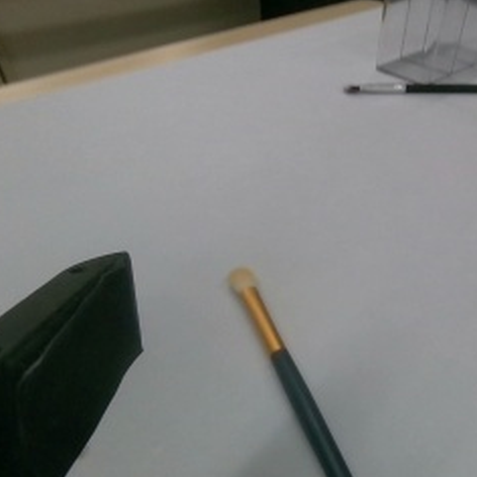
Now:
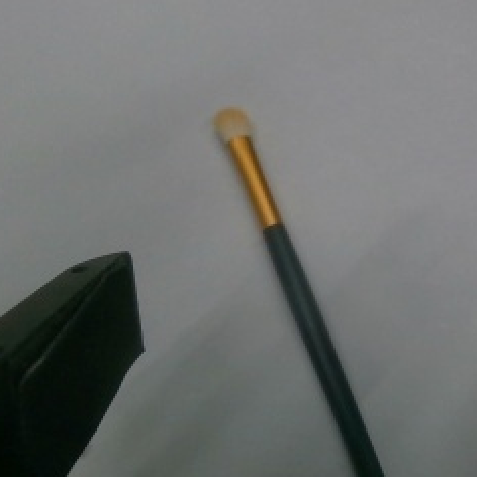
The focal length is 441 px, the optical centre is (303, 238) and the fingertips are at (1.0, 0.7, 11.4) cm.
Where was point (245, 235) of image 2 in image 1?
[255, 361]
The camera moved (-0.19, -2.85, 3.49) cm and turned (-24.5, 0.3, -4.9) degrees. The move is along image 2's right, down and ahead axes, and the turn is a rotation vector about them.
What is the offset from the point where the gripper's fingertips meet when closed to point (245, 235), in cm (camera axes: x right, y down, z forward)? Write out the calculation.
In image 1: (255, 361)
Lens distortion: small
With the camera's turn undone = (255, 361) rotated by (24.5, -0.3, 4.9) degrees = (252, 165)
Disparity in y = 165 − 235 = -70 px
Pixels from centre = 165 − 238 = -73 px
Depth = (focal length × move down − pixels from centre × move ahead) / disparity = (441 × (-2.85) − (-73) × 3.49) / (-70) = (-1256.85 − (-254.77)) / (-70) = -1002.08 / (-70) = 14.3 cm
Right of the camera = (x − centre x) × depth / focal length = (245 − 303) × 14.3 / 441 = -1.9 cm
Down from the camera = (y − centre y) × depth / focal length = (235 − 238) × 14.3 / 441 = -0.1 cm
From the fingertips = (right, down, depth) − fingertips = (-1.9, -0.1, 14.3) − (1.0, 0.7, 11.4) = (-2.9, -0.8, 2.9) cm
Would the fingertips close on that exact spot? no
